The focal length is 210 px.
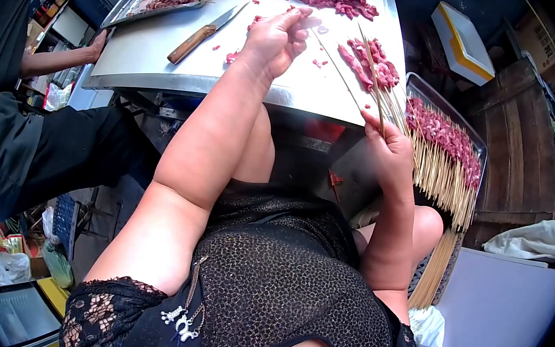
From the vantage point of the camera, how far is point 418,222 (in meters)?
0.33

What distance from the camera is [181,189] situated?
9.37 inches

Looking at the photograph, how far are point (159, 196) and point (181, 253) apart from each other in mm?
76

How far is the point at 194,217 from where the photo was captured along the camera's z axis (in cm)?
24.3

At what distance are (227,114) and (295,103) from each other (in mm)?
139

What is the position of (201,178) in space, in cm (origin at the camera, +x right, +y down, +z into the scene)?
(-9.2, 0.7, 24.3)

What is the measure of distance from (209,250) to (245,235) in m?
0.05

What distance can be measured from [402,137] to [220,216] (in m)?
0.31

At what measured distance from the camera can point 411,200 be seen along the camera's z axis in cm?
26.4

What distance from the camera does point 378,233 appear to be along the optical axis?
30.7cm

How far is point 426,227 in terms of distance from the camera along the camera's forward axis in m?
0.33

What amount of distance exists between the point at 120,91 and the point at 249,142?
0.69m

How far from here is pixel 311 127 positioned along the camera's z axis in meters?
0.72

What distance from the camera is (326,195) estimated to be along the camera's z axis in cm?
83.5

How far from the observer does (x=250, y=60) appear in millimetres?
230

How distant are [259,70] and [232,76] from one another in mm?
35

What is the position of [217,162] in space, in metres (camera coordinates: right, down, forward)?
(-0.074, -0.014, 0.252)

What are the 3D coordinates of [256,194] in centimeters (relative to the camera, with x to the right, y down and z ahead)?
(-3.9, 3.8, 38.1)
